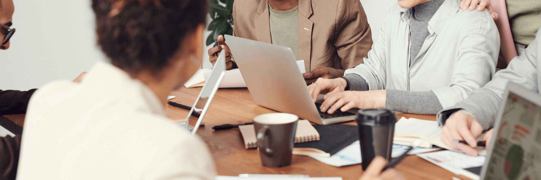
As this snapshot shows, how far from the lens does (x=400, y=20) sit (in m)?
1.69

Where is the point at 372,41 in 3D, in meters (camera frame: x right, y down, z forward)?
(0.53, -0.25, 2.22)

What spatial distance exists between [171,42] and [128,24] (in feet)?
0.20

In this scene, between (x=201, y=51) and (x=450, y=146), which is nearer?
(x=201, y=51)

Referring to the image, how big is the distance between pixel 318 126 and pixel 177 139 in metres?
0.71

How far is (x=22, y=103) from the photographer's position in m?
1.39

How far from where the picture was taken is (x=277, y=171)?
2.78ft

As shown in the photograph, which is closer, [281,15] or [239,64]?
[239,64]

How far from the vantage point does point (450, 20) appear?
150cm

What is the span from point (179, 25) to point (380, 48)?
1367mm

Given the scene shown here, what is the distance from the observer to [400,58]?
5.51ft

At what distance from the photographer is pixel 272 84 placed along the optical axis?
1256 millimetres

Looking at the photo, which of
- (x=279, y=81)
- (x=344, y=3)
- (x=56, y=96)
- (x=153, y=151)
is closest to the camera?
(x=153, y=151)

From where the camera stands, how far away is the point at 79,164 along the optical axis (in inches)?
18.7

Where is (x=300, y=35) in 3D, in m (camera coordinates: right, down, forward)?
(0.16, -0.28, 2.21)

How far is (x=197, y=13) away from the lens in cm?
62

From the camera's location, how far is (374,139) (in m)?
0.79

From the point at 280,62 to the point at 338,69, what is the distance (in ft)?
2.93

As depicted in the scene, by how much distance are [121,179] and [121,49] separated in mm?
200

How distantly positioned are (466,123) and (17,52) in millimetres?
3322

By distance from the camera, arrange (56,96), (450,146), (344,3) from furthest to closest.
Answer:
(344,3), (450,146), (56,96)

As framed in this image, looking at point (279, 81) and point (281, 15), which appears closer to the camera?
point (279, 81)

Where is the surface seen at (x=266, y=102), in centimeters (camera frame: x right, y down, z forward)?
(-1, 4, 137)
